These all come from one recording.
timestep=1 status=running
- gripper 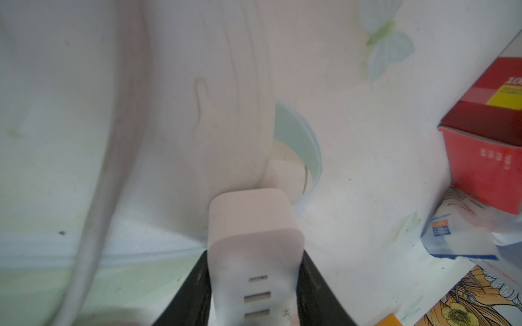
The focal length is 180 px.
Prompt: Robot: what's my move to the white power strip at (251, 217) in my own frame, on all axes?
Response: Left 0.2 cm, up 3.4 cm, back 0.6 cm

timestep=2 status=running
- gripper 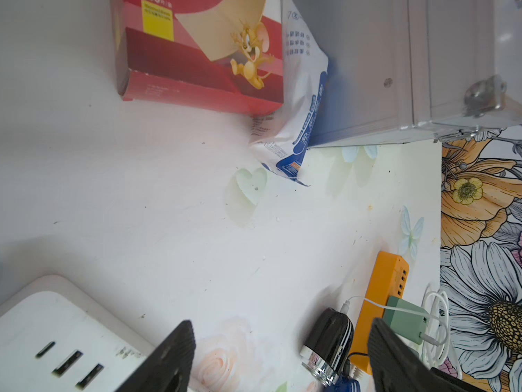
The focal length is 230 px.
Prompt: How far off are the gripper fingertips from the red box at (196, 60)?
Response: 14.7 cm

